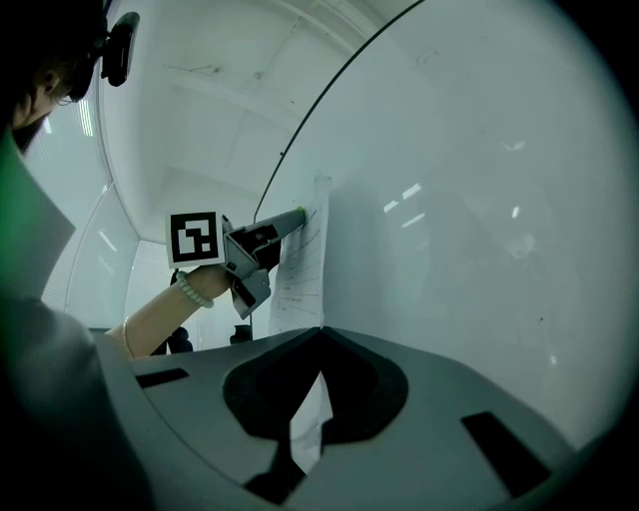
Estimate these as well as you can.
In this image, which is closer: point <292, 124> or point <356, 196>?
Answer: point <356, 196>
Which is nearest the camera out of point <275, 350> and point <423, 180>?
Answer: point <275, 350>
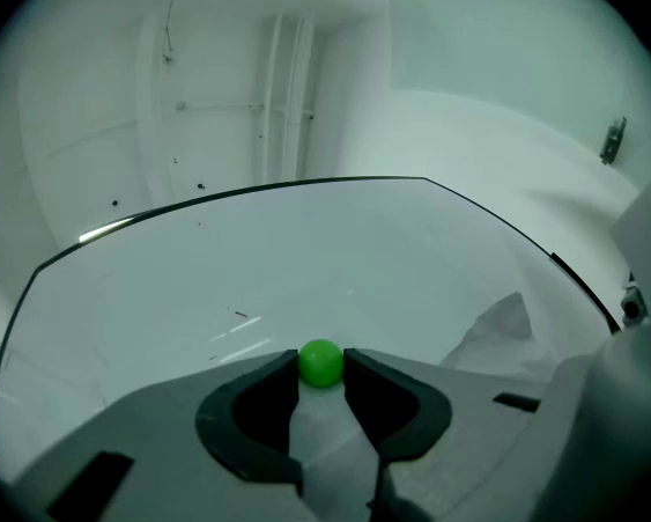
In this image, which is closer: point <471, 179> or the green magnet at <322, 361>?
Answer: green magnet at <322, 361>
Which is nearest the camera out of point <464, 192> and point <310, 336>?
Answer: point <310, 336>
